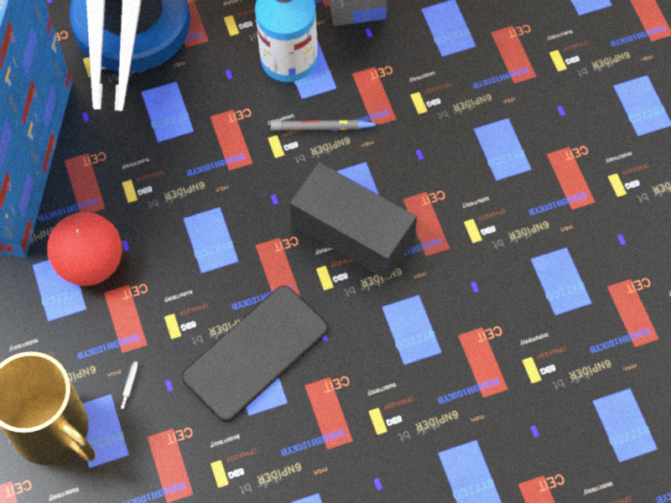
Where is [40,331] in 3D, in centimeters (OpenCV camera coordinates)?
(-31.7, 8.6, 157.8)

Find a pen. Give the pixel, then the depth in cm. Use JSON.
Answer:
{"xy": [320, 125], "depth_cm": 166.8}

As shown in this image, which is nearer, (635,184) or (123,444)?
(123,444)

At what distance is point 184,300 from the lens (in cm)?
159.1

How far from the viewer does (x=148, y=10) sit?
166.7 cm

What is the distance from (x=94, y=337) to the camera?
157.4cm

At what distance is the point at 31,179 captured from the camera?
1594 mm

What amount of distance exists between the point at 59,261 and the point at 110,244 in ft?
0.183

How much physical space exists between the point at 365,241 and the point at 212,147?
0.764 ft

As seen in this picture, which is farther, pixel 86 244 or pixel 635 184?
pixel 635 184

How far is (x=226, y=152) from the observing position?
1666 millimetres

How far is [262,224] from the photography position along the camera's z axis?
162.8 centimetres

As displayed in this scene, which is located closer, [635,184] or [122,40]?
[122,40]

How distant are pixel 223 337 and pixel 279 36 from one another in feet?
1.109

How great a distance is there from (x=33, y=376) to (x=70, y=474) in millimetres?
108

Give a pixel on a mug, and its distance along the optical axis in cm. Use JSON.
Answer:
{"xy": [37, 404], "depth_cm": 153.9}

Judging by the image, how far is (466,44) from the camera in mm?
1722

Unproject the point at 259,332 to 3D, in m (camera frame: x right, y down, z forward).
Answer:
(-0.081, 0.086, 1.565)

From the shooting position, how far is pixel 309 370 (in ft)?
5.102
